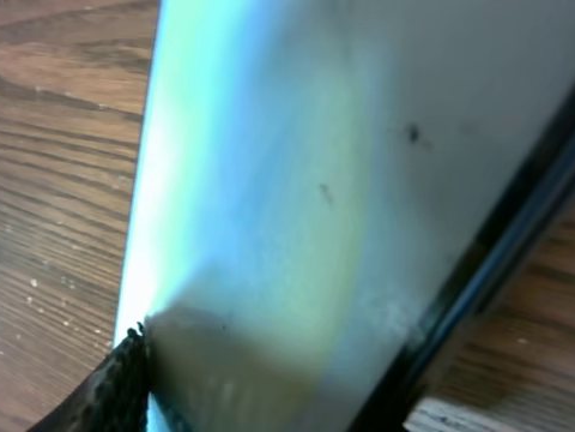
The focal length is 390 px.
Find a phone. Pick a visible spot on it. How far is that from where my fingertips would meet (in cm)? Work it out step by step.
Where the fingertips would meet: at (229, 357), depth ~ 9.5 cm
Phone: at (379, 132), depth ~ 6.3 cm
Ahead = object depth - fingertip depth = 6.3 - 9.5 = -3.2 cm
Right of the fingertips ~ 2.4 cm
Down from the fingertips ~ -4.8 cm
Straight-line distance = sqrt(ahead**2 + right**2 + down**2) = sqrt((-3.2)**2 + 2.4**2 + (-4.8)**2) = 6.2 cm
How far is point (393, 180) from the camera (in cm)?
6.5
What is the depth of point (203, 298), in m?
0.09
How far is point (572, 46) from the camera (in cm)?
5.2
